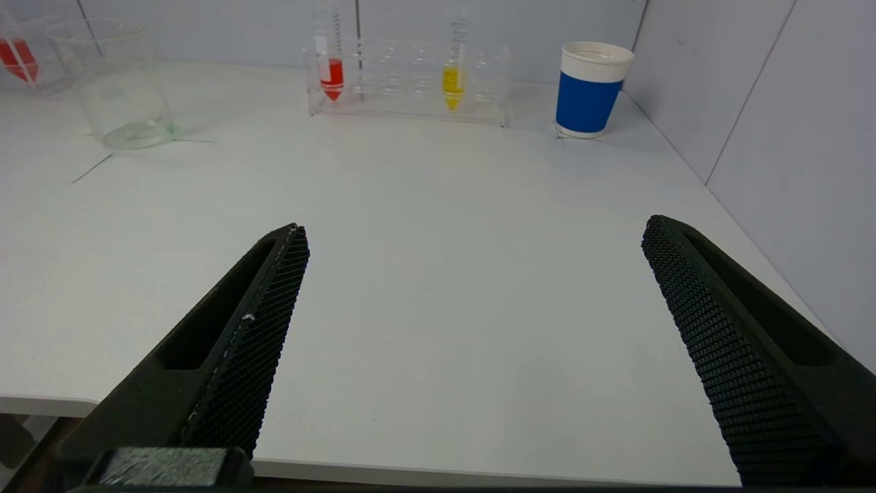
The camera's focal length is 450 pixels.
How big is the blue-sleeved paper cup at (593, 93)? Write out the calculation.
Physical size: about 11.0 cm
Edges: (589, 138), (599, 42)
Apparent size = sqrt((599 - 589)^2 + (138 - 42)^2) = 97 px
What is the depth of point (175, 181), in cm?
39.6
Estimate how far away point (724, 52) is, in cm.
42.6
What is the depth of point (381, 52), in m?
0.656
